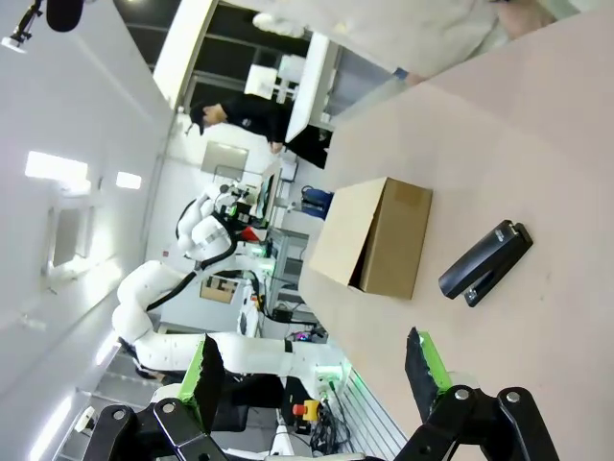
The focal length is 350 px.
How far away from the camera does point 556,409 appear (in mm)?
240

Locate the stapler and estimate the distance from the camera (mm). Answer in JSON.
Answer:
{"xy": [485, 260], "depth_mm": 347}

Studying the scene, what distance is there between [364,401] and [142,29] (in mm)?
7213

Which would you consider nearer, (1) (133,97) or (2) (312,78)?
(2) (312,78)

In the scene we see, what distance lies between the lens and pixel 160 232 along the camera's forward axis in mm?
6044

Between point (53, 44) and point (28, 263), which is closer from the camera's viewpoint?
point (53, 44)

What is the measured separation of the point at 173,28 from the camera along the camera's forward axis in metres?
5.564

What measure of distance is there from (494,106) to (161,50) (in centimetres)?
684.7

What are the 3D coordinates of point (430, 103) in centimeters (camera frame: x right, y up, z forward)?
(22.9, 25.3, 59.0)

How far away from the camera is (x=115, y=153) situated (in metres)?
3.564

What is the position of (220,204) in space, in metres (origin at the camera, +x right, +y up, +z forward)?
(-0.275, 0.111, 1.080)

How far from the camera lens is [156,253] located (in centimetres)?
604.6

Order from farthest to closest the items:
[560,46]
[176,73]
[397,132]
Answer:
[176,73] → [397,132] → [560,46]

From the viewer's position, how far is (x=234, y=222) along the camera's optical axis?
3.479 ft

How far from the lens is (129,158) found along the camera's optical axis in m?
4.107

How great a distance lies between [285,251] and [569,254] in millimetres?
2290

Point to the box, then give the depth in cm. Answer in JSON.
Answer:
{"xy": [371, 249], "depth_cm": 53.1}

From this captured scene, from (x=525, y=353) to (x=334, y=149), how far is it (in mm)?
968

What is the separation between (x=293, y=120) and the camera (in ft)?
6.920
